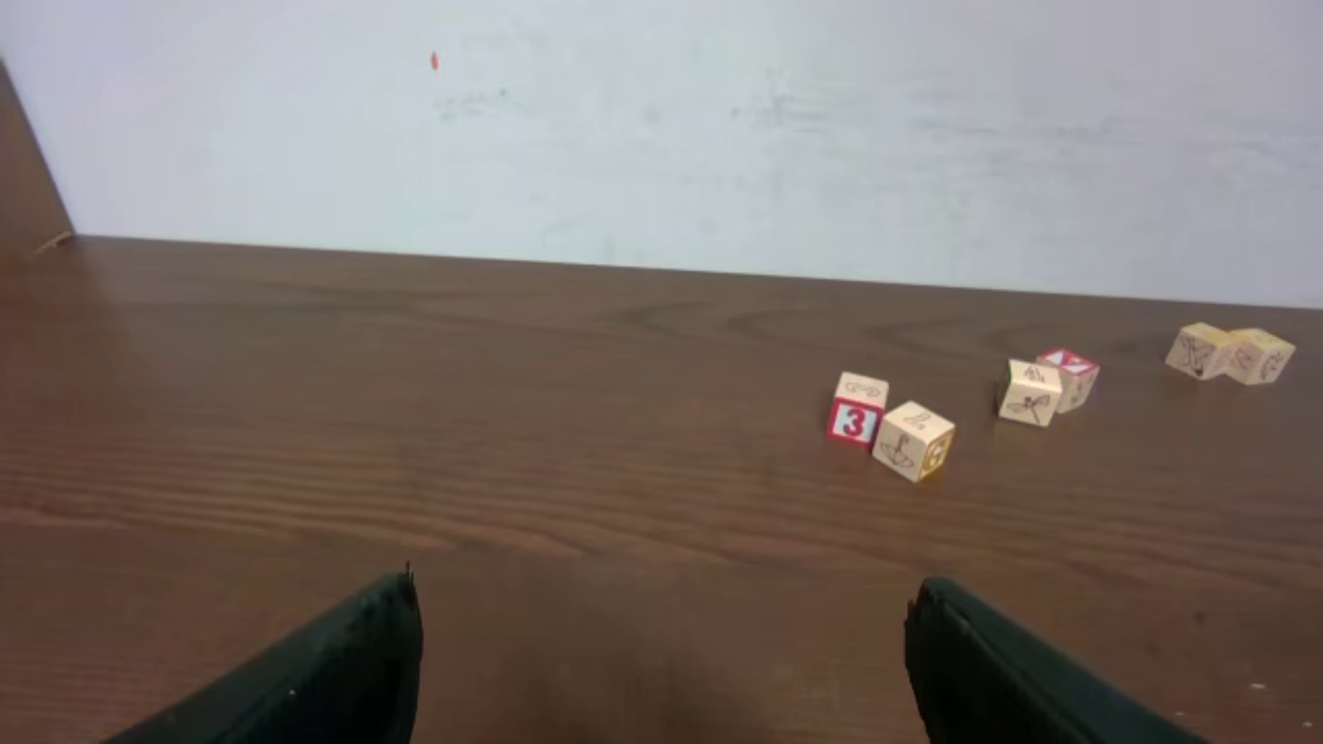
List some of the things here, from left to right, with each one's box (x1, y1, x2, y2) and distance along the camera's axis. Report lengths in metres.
1. wooden letter block: [829, 372, 889, 446], 0.394 m
2. wooden letter block: [872, 403, 955, 482], 0.370 m
3. wooden letter block: [998, 360, 1063, 428], 0.419 m
4. wooden letter block: [1038, 349, 1100, 413], 0.431 m
5. wooden letter block: [1166, 322, 1234, 380], 0.486 m
6. wooden letter block: [1226, 329, 1296, 384], 0.480 m

